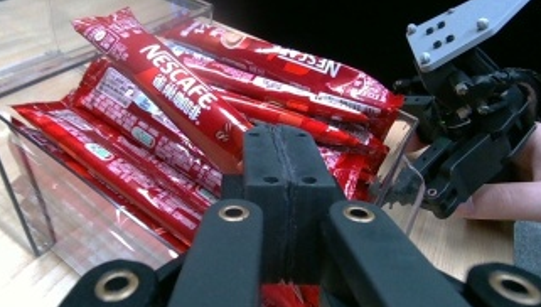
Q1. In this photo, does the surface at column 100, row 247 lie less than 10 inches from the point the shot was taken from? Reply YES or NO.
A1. YES.

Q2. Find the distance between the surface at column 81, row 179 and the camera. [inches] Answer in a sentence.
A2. The distance between the lens and the surface at column 81, row 179 is 5.2 inches.

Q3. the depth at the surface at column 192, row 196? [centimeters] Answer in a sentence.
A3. In this image, the depth of the surface at column 192, row 196 is roughly 14.2 centimeters.

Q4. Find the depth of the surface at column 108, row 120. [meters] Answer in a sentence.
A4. Looking through the camera, the surface at column 108, row 120 is about 0.165 meters away.

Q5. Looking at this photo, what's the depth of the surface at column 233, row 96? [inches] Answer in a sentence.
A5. Along the camera's viewing axis, the surface at column 233, row 96 is 6.9 inches out.

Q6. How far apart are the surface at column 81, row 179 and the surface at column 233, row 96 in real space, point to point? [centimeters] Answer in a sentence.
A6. The straight-line distance between the surface at column 81, row 179 and the surface at column 233, row 96 is 7.8 centimeters.

